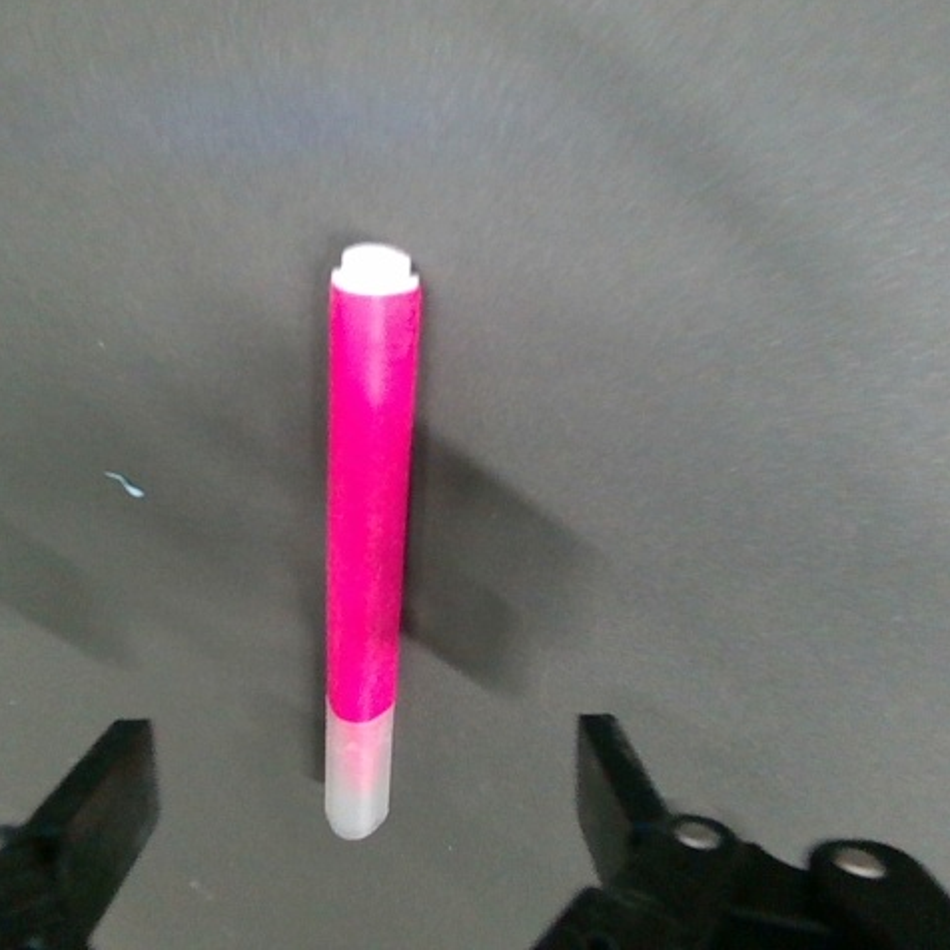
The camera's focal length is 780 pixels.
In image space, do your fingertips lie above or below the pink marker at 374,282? The fingertips appear below the pink marker at 374,282 in the frame.
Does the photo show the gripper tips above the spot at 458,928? Yes.
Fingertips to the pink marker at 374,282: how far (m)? I estimate 0.101m.
